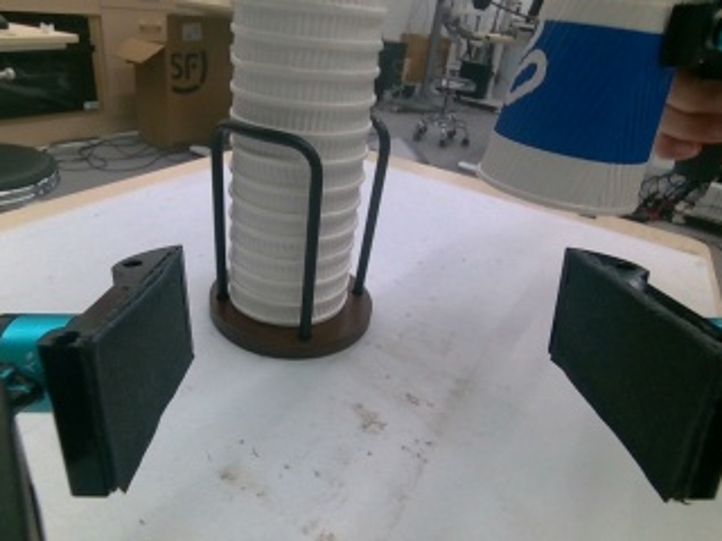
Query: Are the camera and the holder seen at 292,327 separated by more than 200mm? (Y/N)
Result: Y.
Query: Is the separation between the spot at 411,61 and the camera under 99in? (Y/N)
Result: N.
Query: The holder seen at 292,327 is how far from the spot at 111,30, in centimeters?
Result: ~283.1cm
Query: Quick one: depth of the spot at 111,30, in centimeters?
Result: The depth is 246.6cm.
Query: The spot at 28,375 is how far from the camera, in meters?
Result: It's about 0.070m away.
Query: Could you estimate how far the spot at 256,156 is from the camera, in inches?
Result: About 9.8in from the camera.
